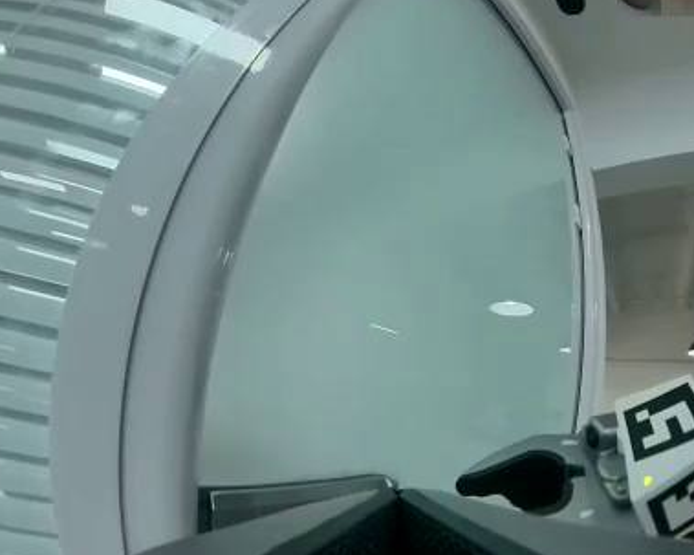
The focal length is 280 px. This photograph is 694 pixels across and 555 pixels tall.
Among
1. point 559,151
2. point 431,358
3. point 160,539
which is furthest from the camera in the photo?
point 559,151

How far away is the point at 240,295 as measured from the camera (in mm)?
176

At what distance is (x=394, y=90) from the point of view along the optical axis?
30.2 centimetres

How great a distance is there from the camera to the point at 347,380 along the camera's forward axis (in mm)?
207

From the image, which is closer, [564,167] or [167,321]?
[167,321]

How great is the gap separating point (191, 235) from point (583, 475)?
0.29m

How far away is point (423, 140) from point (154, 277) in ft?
1.01

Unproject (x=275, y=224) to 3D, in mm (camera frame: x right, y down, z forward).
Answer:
(-50, -38, 198)

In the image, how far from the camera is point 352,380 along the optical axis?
0.686 ft

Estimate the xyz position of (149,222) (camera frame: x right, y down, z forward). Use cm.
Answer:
(-8.7, -2.8, 11.5)

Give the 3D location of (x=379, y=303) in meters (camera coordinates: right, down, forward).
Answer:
(0.028, 0.022, 0.238)

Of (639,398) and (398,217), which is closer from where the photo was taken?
(639,398)

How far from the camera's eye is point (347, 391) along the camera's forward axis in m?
0.20

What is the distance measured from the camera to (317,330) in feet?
0.66

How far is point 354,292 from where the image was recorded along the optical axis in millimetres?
226

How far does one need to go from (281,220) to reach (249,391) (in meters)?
0.12

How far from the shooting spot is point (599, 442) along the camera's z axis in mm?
121

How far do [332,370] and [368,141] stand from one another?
0.21 meters

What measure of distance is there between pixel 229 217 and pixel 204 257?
2.7 cm

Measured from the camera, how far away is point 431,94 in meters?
0.34

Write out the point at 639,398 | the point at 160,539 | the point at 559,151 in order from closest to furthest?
the point at 160,539 < the point at 639,398 < the point at 559,151

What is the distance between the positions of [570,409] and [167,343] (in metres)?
0.84

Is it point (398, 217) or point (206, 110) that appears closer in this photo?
point (206, 110)
